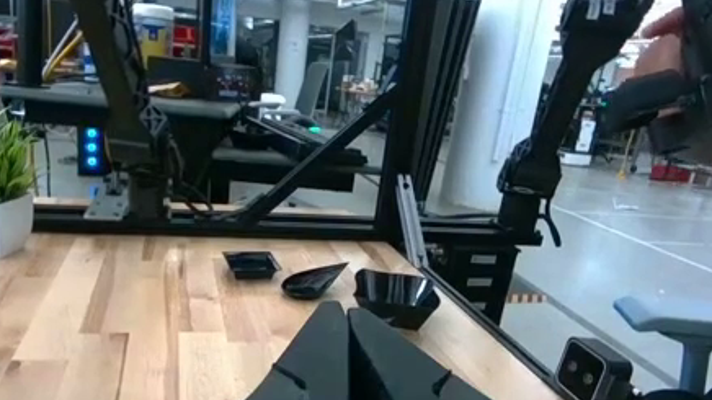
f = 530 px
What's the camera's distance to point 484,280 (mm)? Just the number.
901

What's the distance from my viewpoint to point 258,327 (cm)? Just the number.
51.3

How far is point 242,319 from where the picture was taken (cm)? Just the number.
52.2

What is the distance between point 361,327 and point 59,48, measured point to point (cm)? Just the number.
129.4

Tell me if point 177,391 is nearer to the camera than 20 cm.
no

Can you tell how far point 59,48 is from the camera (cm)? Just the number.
114.1

